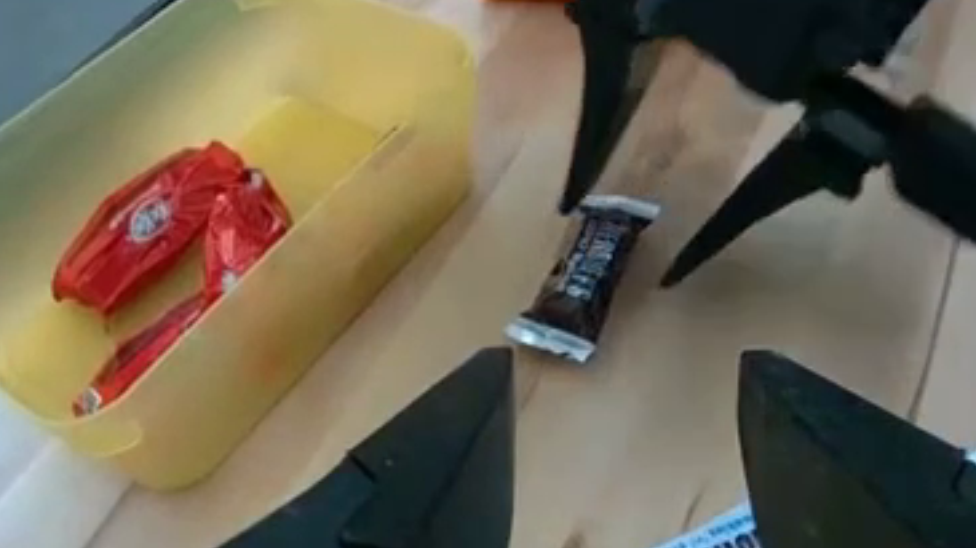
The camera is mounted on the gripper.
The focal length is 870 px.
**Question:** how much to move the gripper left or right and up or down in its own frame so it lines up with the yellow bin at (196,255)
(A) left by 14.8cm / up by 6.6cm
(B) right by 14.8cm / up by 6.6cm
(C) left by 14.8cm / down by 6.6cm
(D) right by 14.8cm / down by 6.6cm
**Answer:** C

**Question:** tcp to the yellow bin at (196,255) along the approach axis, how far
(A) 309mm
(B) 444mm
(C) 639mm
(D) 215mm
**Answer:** D

